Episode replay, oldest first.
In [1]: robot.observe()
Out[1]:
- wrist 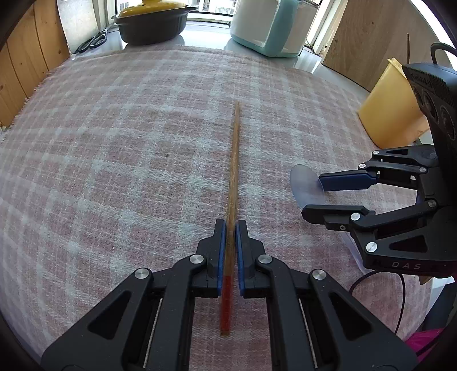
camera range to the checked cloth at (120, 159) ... 13.8 cm
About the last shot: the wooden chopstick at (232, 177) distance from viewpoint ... 14.7 cm
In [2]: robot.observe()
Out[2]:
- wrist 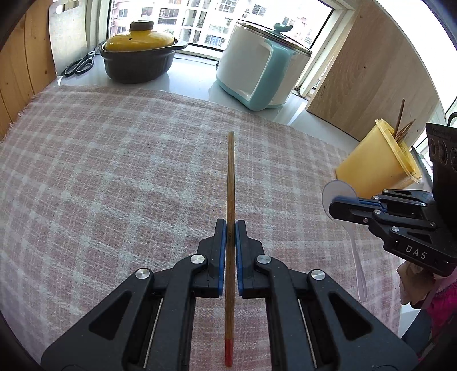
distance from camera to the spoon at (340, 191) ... 14.3 cm
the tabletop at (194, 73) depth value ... 34.6 cm
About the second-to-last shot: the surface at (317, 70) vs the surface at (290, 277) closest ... the surface at (290, 277)
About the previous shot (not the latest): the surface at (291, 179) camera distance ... 15.9 cm
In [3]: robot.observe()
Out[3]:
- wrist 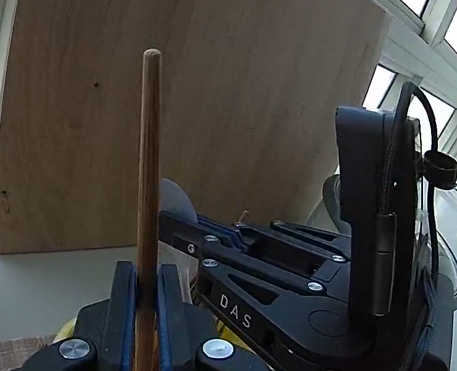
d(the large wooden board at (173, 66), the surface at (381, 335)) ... 33.2 cm
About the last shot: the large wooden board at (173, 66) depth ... 38.4 cm
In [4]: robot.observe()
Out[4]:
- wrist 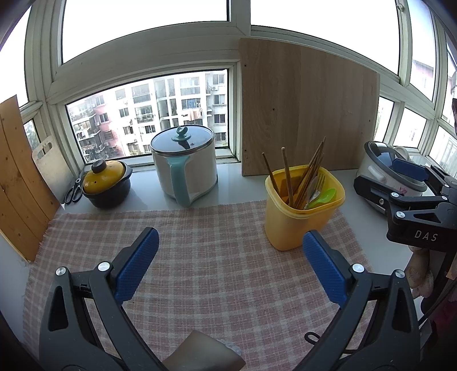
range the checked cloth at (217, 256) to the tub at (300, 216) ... 18.8 cm
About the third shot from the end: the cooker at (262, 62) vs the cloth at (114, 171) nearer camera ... the cloth
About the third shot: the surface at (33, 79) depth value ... 30.1 cm
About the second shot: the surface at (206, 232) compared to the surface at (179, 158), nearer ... the surface at (206, 232)
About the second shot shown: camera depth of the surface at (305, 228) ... 21.4 cm
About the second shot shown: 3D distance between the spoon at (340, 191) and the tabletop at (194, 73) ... 37.4 cm
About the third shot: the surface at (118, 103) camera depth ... 36.8 cm
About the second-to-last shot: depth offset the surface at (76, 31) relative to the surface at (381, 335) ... 17.3 cm
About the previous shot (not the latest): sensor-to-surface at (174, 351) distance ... 8.0 cm
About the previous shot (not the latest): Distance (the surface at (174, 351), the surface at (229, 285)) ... 7.8 cm
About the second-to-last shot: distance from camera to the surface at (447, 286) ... 16.3 cm
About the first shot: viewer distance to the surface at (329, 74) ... 32.0 cm
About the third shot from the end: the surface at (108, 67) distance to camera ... 22.3 cm
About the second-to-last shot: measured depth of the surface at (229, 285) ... 15.7 cm
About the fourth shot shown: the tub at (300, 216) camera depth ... 24.8 cm
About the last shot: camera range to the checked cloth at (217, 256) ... 33.7 cm
